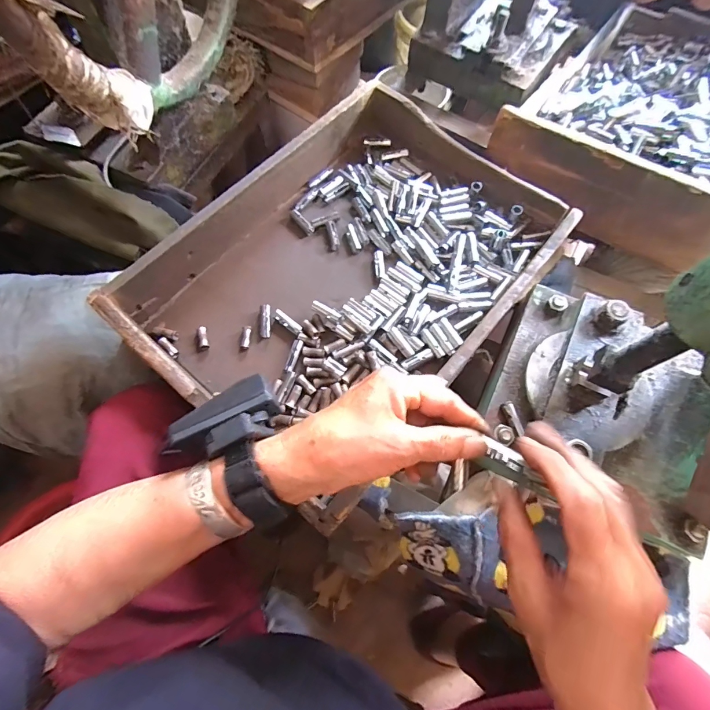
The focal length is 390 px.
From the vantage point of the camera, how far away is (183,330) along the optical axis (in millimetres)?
449

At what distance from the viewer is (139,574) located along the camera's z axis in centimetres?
24.5

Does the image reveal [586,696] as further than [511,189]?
No

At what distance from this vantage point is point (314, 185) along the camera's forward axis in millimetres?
522

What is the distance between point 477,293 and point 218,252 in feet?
1.042

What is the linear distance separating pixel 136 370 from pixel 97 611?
0.959 feet

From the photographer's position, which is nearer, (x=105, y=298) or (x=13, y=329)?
(x=105, y=298)

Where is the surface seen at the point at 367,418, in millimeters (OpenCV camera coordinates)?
(8, 40, 245)

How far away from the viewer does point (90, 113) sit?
0.404 m

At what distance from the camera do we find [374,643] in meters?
0.727

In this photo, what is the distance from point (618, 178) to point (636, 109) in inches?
5.64

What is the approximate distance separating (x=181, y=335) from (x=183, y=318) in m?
0.025

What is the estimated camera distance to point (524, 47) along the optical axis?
0.640 m

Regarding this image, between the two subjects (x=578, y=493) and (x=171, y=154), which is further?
(x=171, y=154)

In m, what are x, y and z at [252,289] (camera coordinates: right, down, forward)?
(-0.122, -0.078, 0.464)

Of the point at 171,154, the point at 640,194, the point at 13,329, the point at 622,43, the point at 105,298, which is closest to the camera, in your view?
the point at 105,298

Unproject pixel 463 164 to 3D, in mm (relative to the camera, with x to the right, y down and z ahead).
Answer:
(139, -246, 501)

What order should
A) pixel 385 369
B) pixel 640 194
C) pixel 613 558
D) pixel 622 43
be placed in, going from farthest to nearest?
pixel 622 43 → pixel 640 194 → pixel 385 369 → pixel 613 558

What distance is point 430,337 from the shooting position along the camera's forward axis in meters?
0.436

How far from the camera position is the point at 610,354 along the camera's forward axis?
0.336 metres

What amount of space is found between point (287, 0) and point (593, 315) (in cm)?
69.0

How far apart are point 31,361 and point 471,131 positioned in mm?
704

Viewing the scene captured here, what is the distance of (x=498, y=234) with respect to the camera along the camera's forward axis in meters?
0.457
